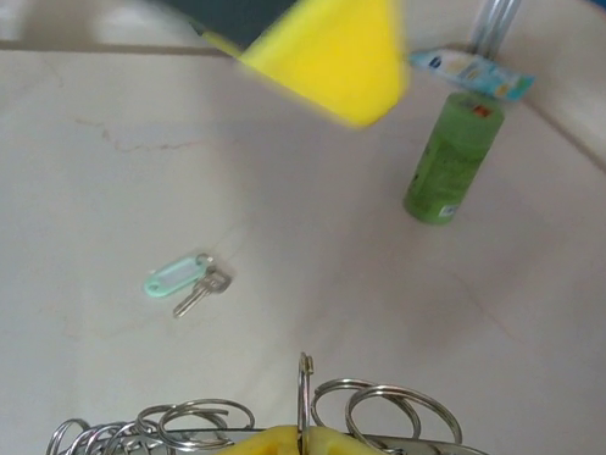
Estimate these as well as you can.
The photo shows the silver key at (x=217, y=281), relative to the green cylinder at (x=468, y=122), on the left.
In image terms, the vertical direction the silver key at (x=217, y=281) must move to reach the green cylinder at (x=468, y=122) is up.
